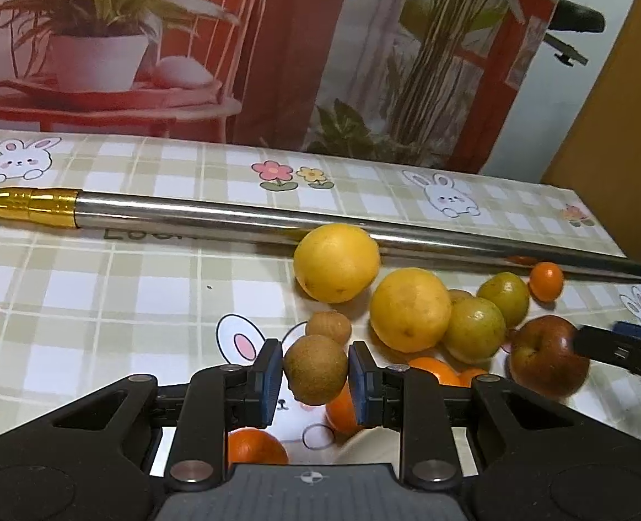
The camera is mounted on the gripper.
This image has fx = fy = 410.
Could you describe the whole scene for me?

A black two-fingered gripper holds a round brown fruit above a table covered with a pale checked cloth printed with cartoon rabbits and flowers. Around it are yellow, green, orange and reddish-brown fruits, with a shiny metal rod lying behind them. In the background there is a picture of a potted plant on a red stand.

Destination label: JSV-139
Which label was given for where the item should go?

The destination label is JSV-139.

Need the camera-distance difference: the checked bunny-print tablecloth at 101,298 minus the small round brown fruit at 316,368. Use cm. Just the number.

10.7

Range to pixel 608,340 in cm? Just the number.

20.8

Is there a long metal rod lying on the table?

Yes, there is.

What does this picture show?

A black robotic gripper is holding a round brown fruit over a table scattered with colourful fruits and a long metal rod.

What's the distance from my viewpoint to pixel 67,448 in cm? Just the number.

5.9

